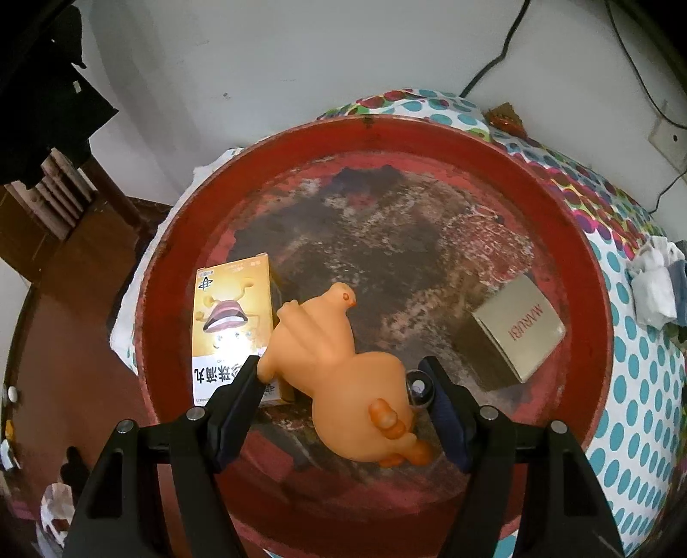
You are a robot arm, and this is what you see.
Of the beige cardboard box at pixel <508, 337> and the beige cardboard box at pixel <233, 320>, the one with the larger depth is the beige cardboard box at pixel <233, 320>.
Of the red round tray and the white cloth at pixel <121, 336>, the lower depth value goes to the red round tray.
